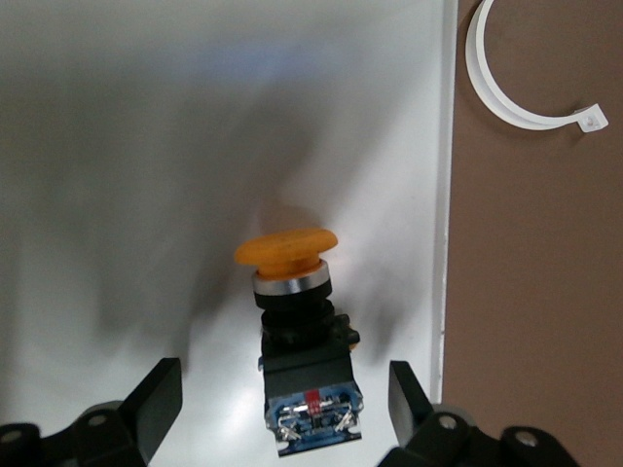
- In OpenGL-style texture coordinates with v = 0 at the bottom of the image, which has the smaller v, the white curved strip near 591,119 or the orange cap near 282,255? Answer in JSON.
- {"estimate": "the orange cap"}
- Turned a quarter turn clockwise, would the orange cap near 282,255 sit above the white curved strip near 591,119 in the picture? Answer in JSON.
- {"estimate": "yes"}
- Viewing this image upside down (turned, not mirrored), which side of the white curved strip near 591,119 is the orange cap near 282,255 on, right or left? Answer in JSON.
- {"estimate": "right"}
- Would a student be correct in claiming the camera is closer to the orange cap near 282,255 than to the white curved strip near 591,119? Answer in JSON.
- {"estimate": "yes"}
